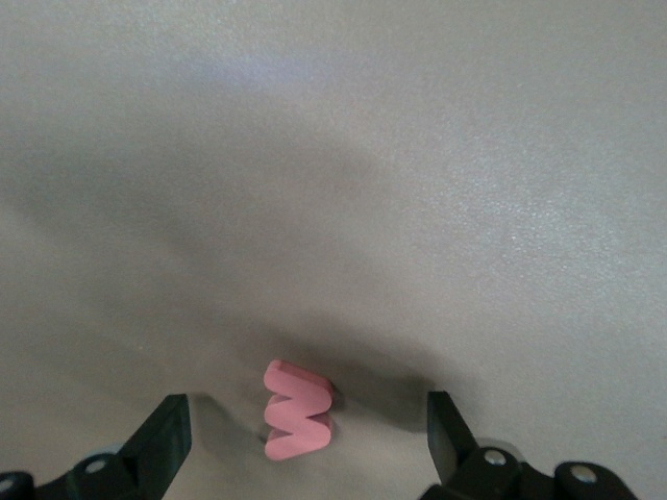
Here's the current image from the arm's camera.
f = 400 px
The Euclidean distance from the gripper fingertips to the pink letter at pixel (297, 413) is 2.1 centimeters.
